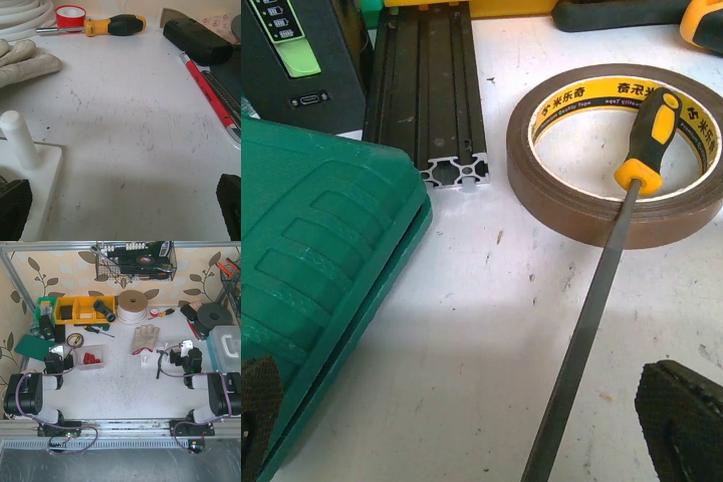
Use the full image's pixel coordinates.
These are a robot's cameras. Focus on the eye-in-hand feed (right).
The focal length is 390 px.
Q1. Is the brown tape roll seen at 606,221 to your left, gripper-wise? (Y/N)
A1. N

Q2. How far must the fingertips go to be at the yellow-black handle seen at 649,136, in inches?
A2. 5.0

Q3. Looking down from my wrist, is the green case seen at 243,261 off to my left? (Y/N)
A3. Y

